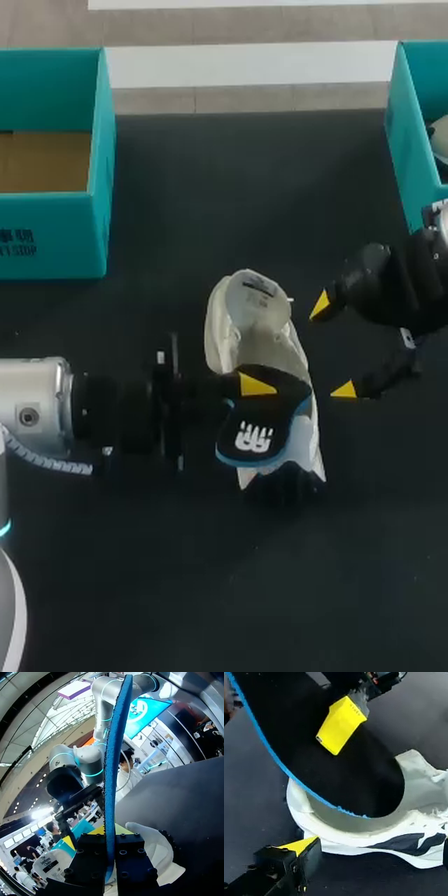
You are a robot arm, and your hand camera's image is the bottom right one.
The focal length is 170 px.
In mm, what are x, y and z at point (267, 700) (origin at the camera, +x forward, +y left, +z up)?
(93, 46, 50)

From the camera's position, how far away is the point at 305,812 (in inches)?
5.82

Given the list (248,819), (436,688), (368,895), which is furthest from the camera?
(436,688)

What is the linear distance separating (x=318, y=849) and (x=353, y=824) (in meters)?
0.054

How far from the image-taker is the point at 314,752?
0.377 feet

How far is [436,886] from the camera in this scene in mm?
178

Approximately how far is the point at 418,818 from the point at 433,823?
0.020 m

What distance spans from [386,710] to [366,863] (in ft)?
1.083

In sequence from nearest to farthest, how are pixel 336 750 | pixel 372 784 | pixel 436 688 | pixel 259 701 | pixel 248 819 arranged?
pixel 259 701 → pixel 336 750 → pixel 372 784 → pixel 248 819 → pixel 436 688

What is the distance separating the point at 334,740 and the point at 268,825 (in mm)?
182

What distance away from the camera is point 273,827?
0.785 feet

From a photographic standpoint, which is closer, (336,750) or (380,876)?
(336,750)

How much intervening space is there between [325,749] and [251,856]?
0.664 ft

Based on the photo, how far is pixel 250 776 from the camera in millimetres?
285

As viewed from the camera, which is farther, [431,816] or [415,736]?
[415,736]

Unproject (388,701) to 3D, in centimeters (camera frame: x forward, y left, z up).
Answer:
(38.8, -12.4, 21.2)

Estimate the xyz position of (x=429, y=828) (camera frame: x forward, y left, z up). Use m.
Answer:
(0.135, -0.082, -0.041)

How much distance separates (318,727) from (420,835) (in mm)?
132

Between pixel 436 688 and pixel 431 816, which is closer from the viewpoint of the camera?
pixel 431 816

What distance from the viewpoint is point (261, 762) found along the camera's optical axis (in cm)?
29.9

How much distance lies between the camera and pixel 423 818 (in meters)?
0.127

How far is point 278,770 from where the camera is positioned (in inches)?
11.35

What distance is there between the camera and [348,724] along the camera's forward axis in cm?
12.3
